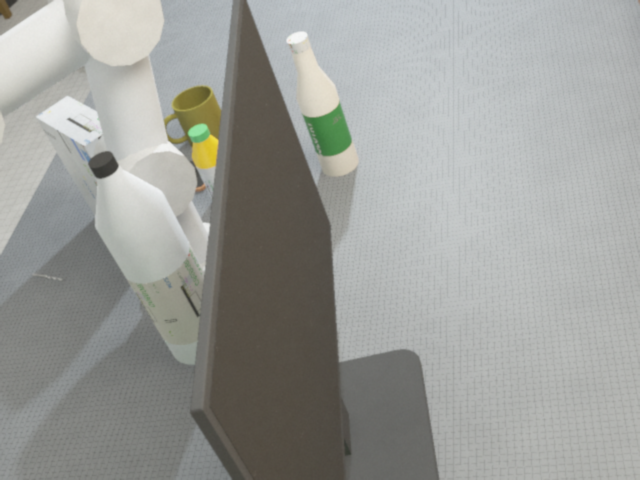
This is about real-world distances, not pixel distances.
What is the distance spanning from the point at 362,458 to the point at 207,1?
1.339m

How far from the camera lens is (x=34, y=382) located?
1203mm

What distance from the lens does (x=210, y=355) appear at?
20.87 inches

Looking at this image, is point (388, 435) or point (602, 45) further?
point (602, 45)

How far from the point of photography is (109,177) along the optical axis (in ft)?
3.192

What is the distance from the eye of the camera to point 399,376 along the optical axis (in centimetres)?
101.4

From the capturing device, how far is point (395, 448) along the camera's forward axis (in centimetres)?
94.2

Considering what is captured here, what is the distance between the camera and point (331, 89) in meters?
1.269

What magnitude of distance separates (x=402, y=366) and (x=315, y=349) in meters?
0.210

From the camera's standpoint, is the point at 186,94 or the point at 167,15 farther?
the point at 167,15

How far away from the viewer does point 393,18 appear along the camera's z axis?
65.93 inches

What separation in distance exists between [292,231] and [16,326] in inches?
24.71

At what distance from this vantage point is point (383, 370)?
102.7 centimetres

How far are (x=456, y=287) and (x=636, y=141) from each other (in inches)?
13.78

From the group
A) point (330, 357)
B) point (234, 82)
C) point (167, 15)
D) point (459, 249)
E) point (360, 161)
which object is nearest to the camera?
point (234, 82)

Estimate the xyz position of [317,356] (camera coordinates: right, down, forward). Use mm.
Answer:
(-2, 114, 846)

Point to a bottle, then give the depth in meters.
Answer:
(150, 253), 1.013 meters

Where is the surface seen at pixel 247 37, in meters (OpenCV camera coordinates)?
(-0.074, -0.206, 0.881)
